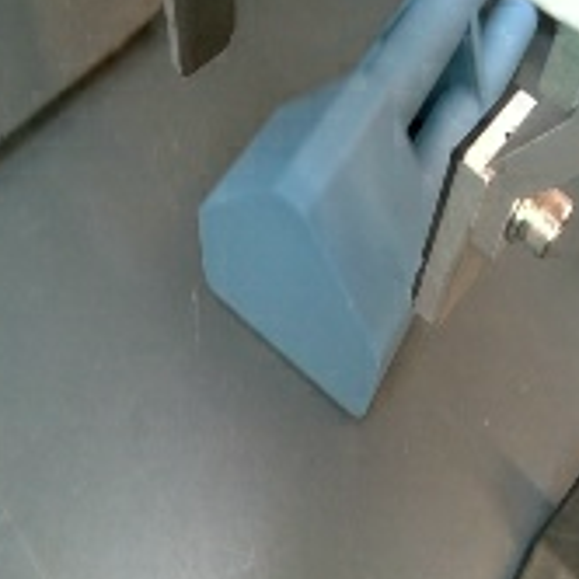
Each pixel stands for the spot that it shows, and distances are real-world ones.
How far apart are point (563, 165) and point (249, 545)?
113mm

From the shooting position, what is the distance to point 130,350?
18.2 cm

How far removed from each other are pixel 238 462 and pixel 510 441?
0.279ft

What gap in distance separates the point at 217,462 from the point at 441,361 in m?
0.077

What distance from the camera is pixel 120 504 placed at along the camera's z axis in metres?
0.164

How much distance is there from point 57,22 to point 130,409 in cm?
12.1

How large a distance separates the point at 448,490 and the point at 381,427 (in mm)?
24

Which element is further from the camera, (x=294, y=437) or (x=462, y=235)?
(x=294, y=437)

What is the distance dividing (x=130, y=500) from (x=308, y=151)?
0.310 feet

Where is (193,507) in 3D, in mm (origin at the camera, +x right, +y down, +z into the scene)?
(-29, 49, 164)

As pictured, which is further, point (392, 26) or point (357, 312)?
point (392, 26)

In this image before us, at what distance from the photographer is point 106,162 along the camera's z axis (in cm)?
21.1

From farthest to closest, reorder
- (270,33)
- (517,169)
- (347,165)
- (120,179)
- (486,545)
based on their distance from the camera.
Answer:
(270,33) > (120,179) > (486,545) > (347,165) > (517,169)

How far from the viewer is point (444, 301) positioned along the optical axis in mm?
132

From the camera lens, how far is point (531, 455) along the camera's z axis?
17.2 cm

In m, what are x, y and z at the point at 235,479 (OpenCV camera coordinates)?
(-0.017, 0.043, 0.167)

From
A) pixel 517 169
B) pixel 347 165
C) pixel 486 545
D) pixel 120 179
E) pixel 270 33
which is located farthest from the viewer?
pixel 270 33

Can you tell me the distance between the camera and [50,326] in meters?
0.185

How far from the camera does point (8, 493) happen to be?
0.164 meters

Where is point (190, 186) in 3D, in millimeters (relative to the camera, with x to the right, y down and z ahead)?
(-38, -30, 208)

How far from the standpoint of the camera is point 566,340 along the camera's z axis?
18.7 cm

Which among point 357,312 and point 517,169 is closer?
point 517,169

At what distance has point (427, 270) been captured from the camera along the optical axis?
13.0cm
